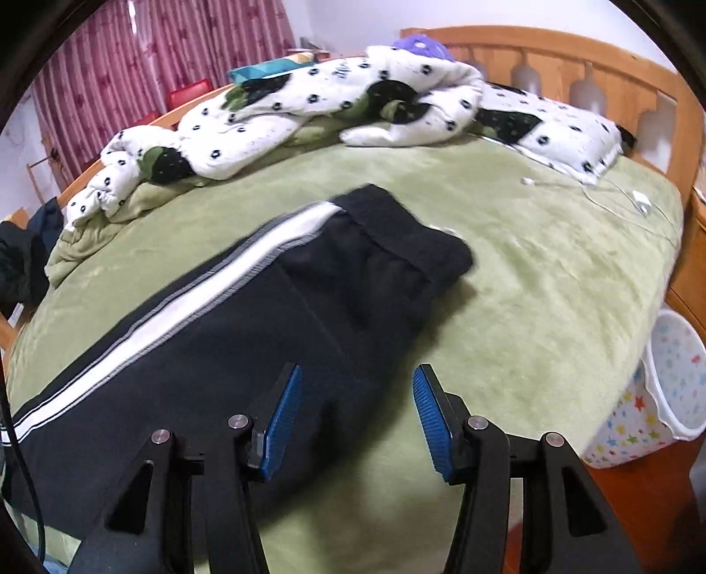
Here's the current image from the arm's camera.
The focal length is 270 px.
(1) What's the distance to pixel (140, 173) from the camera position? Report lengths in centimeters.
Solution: About 51.7cm.
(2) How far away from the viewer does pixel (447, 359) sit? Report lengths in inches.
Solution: About 7.2in.
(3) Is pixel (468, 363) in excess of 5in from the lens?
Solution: Yep.
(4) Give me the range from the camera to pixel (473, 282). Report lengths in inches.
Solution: About 8.9in.
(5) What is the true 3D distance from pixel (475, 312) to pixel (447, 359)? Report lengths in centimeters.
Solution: About 5.0cm.
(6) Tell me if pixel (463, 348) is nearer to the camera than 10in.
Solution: Yep.
